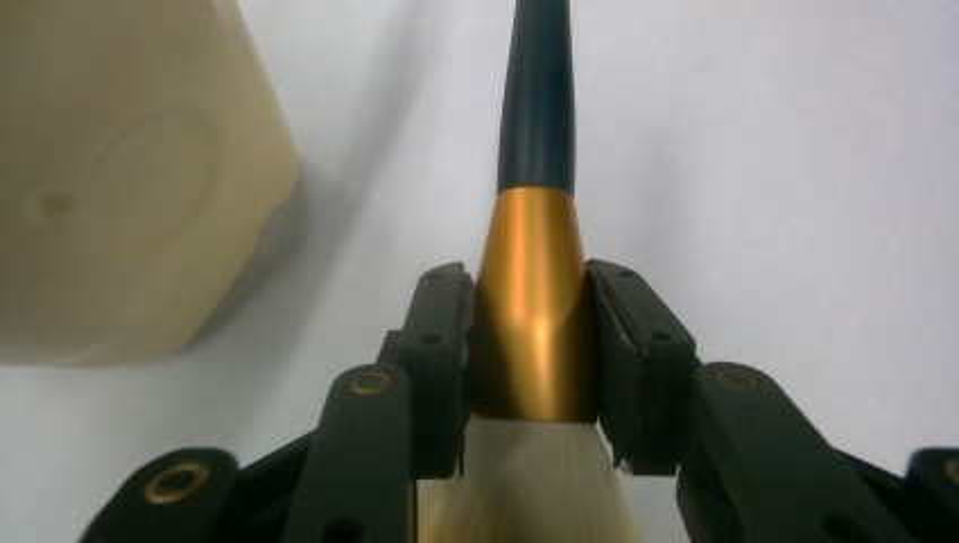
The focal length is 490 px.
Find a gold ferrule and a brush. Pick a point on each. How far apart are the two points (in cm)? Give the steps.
Gold ferrule: at (530, 340), depth ≈ 8.4 cm
Brush: at (537, 492), depth ≈ 7.3 cm
Difference in the image plane ≈ 2.1 cm
Depth difference = 8.4 - 7.3 = 1.1 cm
Distance = sqrt(difference in the image plane^2 + depth difference^2) = sqrt(2.1^2 + 1.1^2) = 2.4 cm
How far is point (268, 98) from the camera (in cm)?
11.6
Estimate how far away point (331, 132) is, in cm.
16.2
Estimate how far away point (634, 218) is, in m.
0.17
